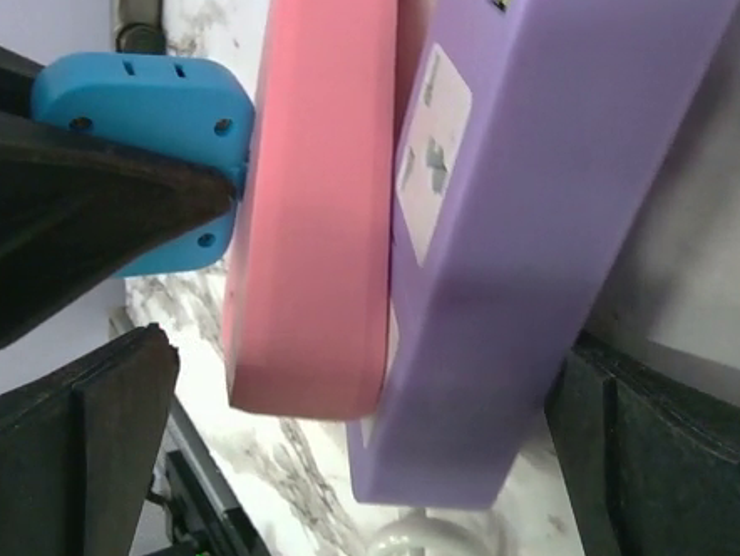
Of point <526, 327> and point <380, 4>, which has the smaller depth? -> point <526, 327>
At what distance from the camera does point <489, 412> appear in centimetres? -> 13.0
what is distance of point <282, 377> to the camera
(in centimetres) -> 13.4
